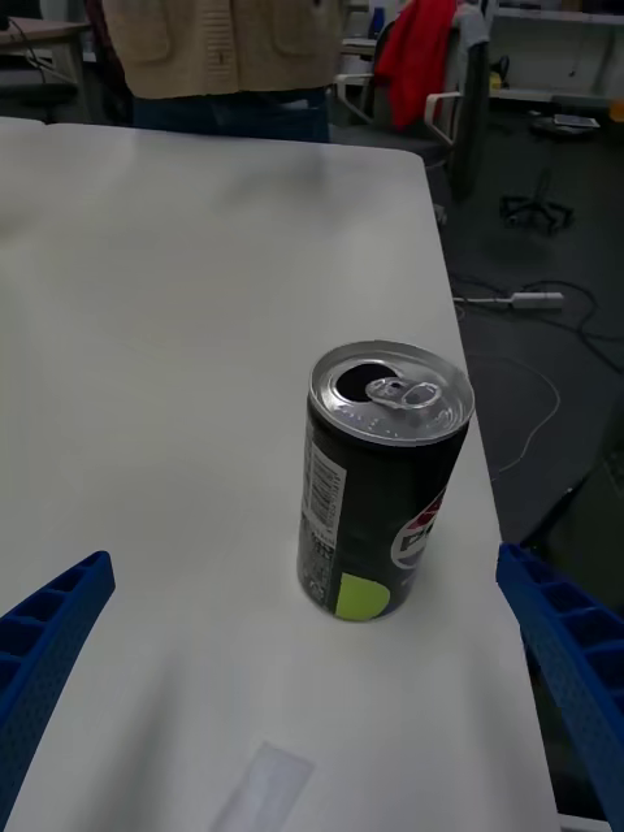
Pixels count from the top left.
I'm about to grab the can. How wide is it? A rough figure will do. 47mm
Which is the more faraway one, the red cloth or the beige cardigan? The red cloth
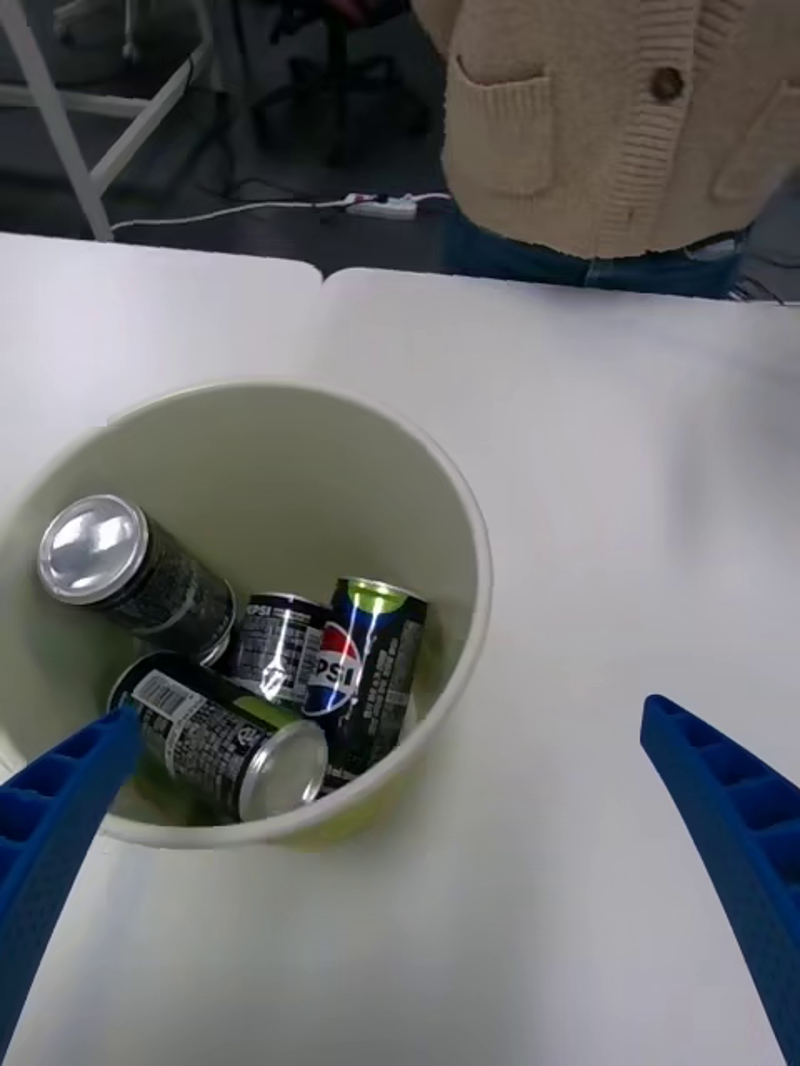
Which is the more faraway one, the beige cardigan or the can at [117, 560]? The beige cardigan
